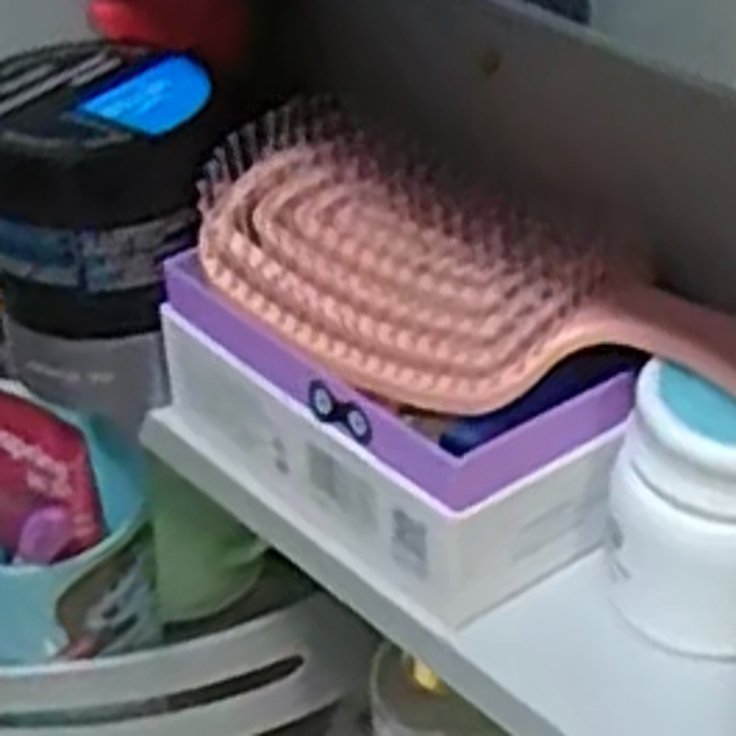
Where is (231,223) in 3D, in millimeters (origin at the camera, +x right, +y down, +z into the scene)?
(-36, -38, 450)

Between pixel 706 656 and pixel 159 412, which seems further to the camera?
pixel 159 412

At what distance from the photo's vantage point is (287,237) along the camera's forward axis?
1.468 ft

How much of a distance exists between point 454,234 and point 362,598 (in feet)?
0.321

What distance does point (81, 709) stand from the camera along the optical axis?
0.612m

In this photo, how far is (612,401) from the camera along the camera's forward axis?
1.332ft

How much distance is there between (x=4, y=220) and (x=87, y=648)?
0.200 metres

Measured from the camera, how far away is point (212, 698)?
62.9 centimetres

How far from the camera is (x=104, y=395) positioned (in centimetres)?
49.1

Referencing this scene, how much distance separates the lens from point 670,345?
391 millimetres

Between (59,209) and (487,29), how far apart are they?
12.4 cm

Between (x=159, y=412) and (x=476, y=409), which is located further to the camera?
(x=159, y=412)

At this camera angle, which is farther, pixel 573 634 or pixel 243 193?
pixel 243 193

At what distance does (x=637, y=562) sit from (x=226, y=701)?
0.903 ft

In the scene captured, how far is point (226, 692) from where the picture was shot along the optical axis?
62.8cm

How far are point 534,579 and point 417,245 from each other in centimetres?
9.2

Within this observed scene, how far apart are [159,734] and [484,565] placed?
0.265 m

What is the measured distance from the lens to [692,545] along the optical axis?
38.0 cm

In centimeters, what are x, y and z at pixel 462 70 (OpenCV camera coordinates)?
(2.6, -8.1, 46.9)

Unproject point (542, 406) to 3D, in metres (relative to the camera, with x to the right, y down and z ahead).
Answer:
(0.042, 0.009, 0.399)

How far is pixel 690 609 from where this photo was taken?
0.392 meters
